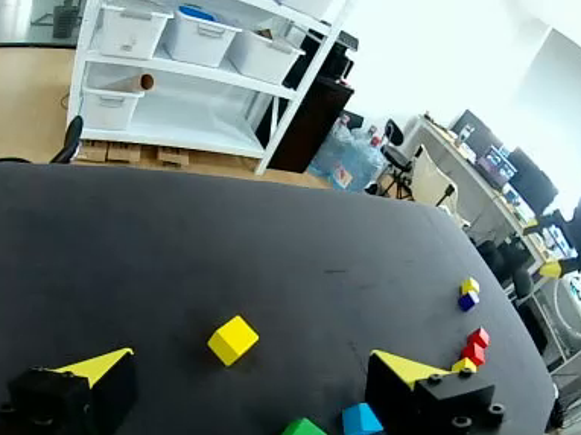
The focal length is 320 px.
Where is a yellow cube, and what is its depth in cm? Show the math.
Pixel: (233, 338)
Edge pixels: (216, 355), (248, 325)
Size in the image = √((248 − 216)² + (355 − 325)²) = 44 px
True size ≈ 4.1 cm
Depth = focal length × true size / size in the image = 320 × 4.1 / 44 = 29.8 cm
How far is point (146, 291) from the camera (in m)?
0.307
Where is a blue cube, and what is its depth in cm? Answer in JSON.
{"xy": [362, 422], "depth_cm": 26.1}
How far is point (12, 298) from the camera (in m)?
0.234
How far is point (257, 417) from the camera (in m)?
0.262
